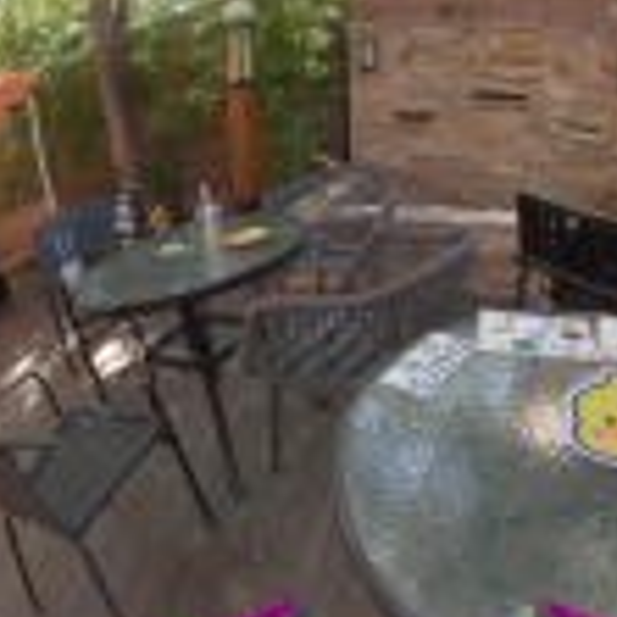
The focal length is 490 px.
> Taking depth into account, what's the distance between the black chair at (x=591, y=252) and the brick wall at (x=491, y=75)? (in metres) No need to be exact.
~3.2 m
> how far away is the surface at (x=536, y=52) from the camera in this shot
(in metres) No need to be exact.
~3.4 m
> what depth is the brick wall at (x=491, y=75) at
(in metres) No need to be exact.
~3.6 m
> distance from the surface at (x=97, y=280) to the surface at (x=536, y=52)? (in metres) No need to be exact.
~3.8 m
